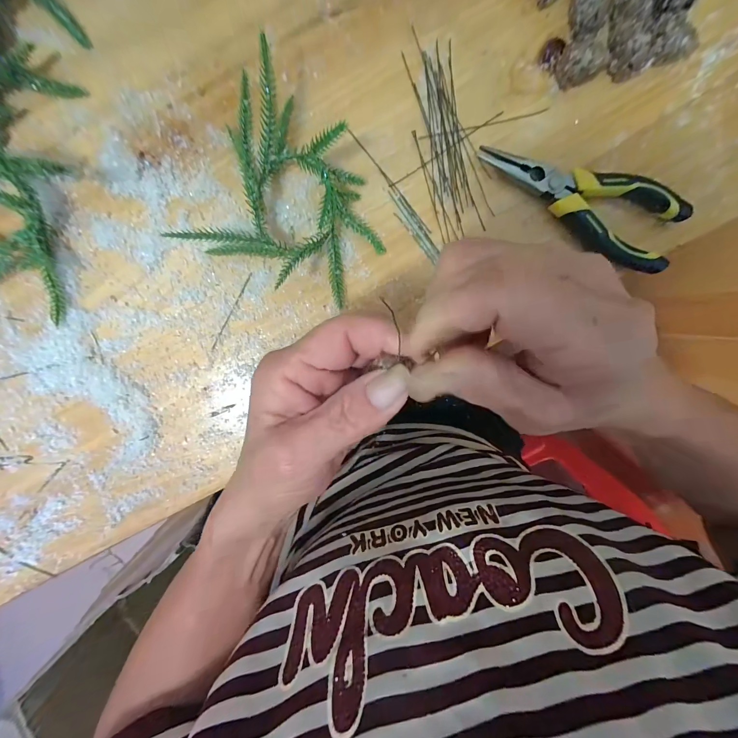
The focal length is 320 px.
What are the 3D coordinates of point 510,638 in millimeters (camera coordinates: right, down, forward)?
(74, 140, 169)

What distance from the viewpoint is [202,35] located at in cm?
22.9

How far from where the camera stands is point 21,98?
22.2cm

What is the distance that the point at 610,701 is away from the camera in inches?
5.47

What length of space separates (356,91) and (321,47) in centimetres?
3.7

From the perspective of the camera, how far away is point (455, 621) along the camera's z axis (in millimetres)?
177

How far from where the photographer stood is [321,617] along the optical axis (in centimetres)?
18.8

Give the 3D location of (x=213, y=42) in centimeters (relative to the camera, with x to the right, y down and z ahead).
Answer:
(-10.9, -23.0, 22.8)

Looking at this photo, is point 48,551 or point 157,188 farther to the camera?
point 48,551

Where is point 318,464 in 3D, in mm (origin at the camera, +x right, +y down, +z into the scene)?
(-21, 39, 133)

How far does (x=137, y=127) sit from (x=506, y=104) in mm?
269

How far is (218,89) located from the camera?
0.231m

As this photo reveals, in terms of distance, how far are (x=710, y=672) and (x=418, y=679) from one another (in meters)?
0.126

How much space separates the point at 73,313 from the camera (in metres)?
0.247

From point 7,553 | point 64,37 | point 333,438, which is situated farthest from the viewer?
point 7,553

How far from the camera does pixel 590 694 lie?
14.2 centimetres

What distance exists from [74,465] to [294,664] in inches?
9.34

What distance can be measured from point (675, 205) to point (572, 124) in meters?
0.096

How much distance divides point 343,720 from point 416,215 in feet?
0.979

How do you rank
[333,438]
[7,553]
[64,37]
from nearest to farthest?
1. [333,438]
2. [64,37]
3. [7,553]

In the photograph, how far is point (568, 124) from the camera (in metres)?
0.244

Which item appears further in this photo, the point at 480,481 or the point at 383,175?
the point at 480,481

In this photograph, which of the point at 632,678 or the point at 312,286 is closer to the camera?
the point at 632,678
